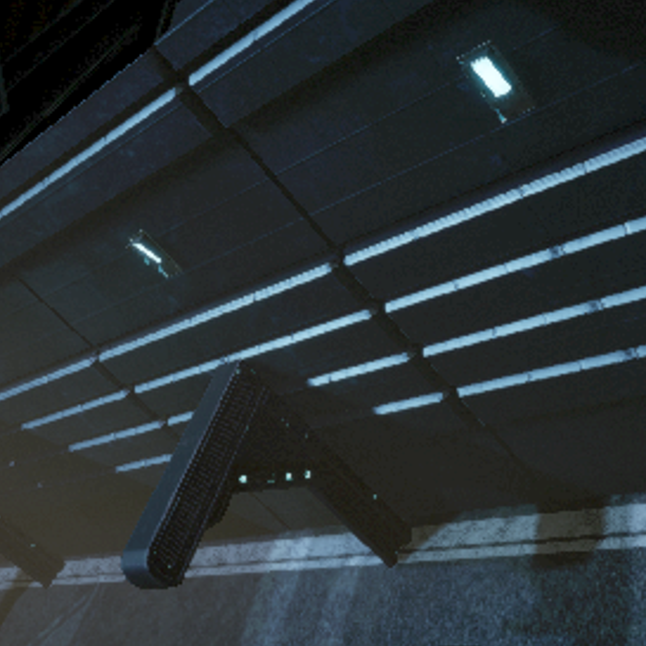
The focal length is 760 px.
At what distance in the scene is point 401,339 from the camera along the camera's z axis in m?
11.2

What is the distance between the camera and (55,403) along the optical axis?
15743mm

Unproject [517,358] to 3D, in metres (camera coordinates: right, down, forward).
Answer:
(2.62, 0.41, 10.64)

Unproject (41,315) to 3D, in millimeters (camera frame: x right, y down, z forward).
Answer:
(-5255, -194, 13936)

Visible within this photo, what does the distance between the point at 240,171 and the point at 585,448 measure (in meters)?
6.64

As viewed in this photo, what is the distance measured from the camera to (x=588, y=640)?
11409 millimetres

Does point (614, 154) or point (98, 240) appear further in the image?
point (98, 240)

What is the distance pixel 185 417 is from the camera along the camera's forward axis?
14.6m

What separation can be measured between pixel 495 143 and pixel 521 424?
5.09 m

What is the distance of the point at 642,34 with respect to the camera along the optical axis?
7125 millimetres

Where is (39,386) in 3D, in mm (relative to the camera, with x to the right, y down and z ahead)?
(-5808, 1218, 15459)

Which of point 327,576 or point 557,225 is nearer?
point 557,225

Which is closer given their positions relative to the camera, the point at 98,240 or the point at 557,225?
the point at 557,225

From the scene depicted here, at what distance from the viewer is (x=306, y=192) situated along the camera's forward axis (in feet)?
32.3

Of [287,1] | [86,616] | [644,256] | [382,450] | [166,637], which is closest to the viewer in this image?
[287,1]

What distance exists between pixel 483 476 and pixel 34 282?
844 cm

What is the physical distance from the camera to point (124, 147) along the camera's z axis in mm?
9912

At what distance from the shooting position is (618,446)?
11662mm

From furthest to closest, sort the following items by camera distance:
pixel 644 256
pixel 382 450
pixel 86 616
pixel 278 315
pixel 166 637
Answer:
pixel 86 616
pixel 166 637
pixel 382 450
pixel 278 315
pixel 644 256

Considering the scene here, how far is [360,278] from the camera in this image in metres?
10.4

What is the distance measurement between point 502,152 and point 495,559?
24.5ft

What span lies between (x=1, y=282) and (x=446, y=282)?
825 cm

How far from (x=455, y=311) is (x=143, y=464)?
893cm
